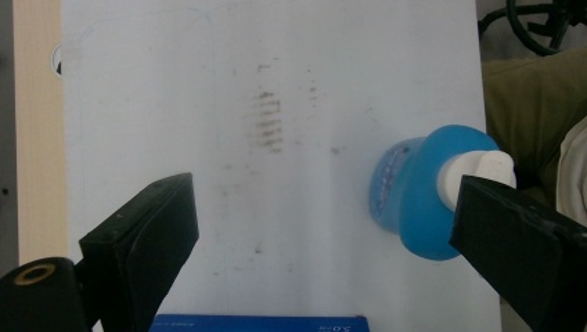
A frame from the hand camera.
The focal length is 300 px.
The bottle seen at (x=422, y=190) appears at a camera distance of 16.9 cm.
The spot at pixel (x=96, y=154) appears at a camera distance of 37.6 cm.
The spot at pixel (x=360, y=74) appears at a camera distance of 34.1 cm.
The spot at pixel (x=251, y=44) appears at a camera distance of 35.7 cm.
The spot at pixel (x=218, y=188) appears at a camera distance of 35.6 cm.
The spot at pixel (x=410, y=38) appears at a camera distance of 33.6 cm.
